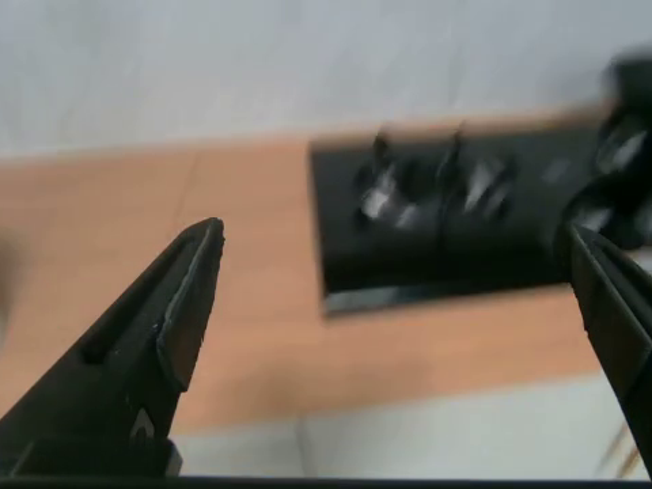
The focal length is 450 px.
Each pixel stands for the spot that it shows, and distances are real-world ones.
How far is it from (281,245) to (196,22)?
429 mm

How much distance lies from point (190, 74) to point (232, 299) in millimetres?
478

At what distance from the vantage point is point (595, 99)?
89.8 centimetres

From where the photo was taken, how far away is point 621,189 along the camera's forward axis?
61.2 cm

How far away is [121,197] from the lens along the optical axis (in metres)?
0.69

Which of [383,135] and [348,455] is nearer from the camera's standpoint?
[348,455]

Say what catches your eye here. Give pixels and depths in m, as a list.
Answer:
- black stove (470, 224): 0.572 m

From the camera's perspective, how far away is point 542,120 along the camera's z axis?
2.731 feet

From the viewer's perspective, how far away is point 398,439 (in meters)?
0.48

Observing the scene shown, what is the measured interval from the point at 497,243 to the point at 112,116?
0.70 meters

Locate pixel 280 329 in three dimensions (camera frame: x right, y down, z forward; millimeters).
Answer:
(-45, 86, 457)

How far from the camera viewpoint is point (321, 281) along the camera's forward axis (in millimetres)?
509

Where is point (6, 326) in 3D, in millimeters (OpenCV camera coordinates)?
(-335, 86, 492)

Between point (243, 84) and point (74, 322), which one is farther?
point (243, 84)

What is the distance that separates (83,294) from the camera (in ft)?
1.72

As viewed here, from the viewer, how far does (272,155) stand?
2.538ft

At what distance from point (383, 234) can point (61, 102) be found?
62.2 cm

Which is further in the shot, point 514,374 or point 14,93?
point 14,93
